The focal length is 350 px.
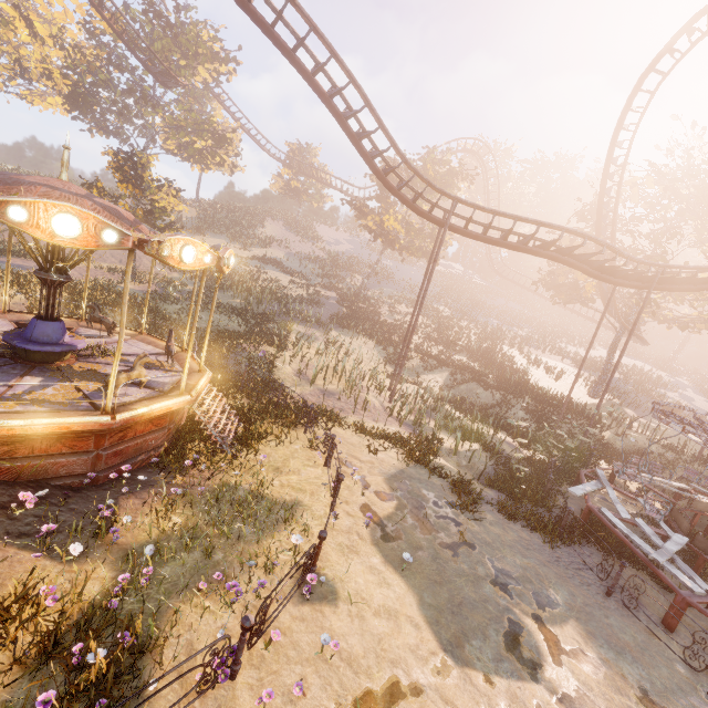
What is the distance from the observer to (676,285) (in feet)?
57.7

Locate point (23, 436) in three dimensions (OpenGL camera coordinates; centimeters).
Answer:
(-597, -149, -640)

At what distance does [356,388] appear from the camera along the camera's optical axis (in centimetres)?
1537

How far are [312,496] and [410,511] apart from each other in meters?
2.68

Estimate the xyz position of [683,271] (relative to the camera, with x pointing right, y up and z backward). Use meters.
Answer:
(17.26, 4.32, -18.56)

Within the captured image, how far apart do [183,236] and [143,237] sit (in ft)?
2.90

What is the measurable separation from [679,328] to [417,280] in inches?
1261

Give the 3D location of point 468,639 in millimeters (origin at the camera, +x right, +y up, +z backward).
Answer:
(1989, -4967, -6148)

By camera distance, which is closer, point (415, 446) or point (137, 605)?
point (137, 605)

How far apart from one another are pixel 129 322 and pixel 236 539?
13263mm

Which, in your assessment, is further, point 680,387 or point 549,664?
point 680,387

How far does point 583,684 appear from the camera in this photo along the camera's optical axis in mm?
5938

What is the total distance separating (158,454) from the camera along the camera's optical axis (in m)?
9.08

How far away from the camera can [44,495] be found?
6.77 meters

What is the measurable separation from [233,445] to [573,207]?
308ft

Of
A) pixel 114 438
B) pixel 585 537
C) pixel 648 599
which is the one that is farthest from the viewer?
pixel 585 537

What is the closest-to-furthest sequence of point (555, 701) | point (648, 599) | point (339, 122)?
1. point (555, 701)
2. point (648, 599)
3. point (339, 122)

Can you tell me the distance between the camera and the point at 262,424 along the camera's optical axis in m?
11.8

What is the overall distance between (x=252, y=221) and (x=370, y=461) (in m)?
48.4

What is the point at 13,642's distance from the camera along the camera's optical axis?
430 cm

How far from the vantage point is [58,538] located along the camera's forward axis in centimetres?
615

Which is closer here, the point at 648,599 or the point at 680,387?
the point at 648,599

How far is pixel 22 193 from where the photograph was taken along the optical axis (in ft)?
20.4
